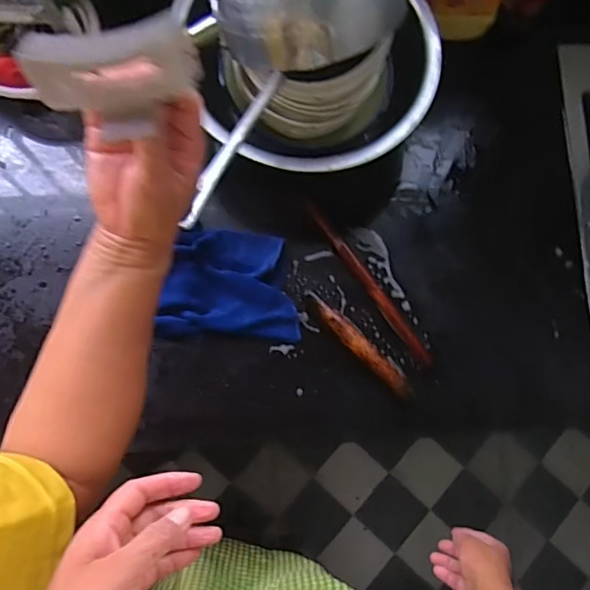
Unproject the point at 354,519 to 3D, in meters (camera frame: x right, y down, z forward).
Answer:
(0.152, 0.574, 1.267)

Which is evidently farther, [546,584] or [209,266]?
[546,584]

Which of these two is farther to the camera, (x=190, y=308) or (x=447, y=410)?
(x=447, y=410)

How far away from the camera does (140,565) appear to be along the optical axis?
304mm

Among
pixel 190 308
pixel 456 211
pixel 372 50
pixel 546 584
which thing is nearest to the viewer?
pixel 372 50

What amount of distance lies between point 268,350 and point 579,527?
3.679ft

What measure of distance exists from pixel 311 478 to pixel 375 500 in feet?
0.577

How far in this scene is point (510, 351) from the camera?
4.243ft

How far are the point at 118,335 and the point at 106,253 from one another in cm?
5.8

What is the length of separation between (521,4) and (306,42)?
0.372m

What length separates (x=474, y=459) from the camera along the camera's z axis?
1313mm

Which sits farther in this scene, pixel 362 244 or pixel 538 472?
pixel 538 472

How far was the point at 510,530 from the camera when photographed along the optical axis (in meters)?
1.228

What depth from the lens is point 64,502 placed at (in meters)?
0.341

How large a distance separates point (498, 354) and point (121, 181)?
3.763ft

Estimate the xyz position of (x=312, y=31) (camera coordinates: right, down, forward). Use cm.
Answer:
(1.8, -22.4, 48.5)

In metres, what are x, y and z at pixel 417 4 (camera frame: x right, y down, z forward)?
(0.138, -0.317, 0.614)

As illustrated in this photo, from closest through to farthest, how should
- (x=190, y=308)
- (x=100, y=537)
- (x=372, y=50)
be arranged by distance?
(x=100, y=537) < (x=372, y=50) < (x=190, y=308)

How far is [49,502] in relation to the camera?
1.092ft

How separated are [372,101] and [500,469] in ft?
3.522

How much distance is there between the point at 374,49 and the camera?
0.516 meters

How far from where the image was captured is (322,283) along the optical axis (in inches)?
25.22

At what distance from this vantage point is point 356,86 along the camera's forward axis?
56.2cm
